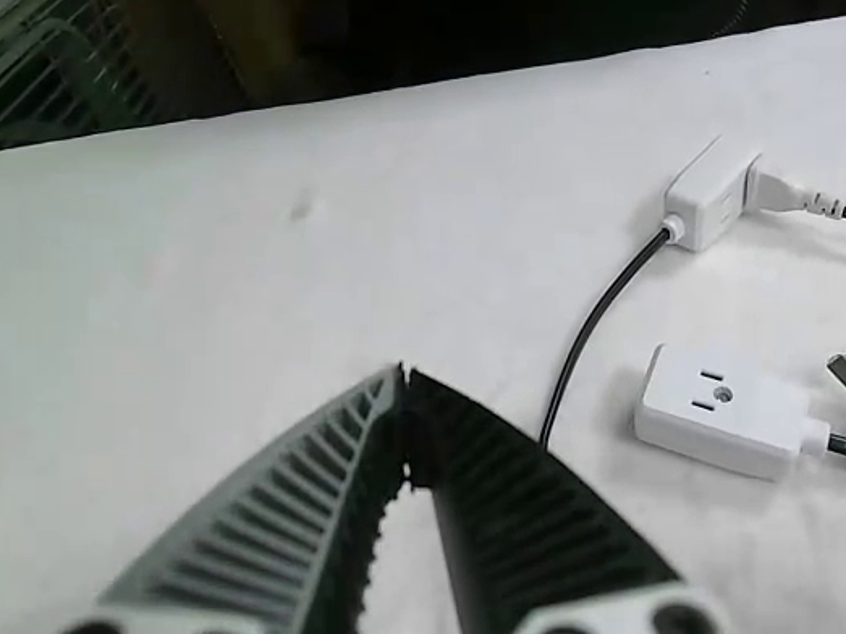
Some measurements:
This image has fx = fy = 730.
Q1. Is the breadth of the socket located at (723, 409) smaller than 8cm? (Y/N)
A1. Y

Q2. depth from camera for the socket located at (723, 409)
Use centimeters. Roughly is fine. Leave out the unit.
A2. 23

